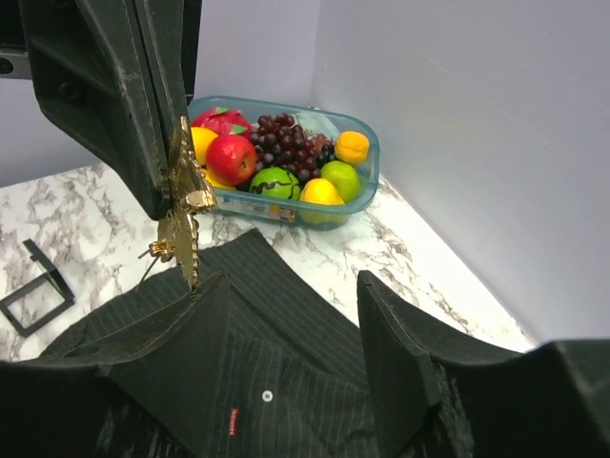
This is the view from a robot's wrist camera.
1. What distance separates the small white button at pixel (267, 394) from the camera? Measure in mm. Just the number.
417
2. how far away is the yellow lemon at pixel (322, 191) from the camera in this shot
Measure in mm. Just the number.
586
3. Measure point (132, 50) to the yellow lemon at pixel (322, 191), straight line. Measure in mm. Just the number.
488
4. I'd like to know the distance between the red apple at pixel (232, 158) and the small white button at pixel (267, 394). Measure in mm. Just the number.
338
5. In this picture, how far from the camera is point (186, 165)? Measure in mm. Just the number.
98
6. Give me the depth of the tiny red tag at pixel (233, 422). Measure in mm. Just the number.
377
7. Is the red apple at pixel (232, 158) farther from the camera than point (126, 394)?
yes
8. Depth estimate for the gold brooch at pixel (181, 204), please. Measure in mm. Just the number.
98
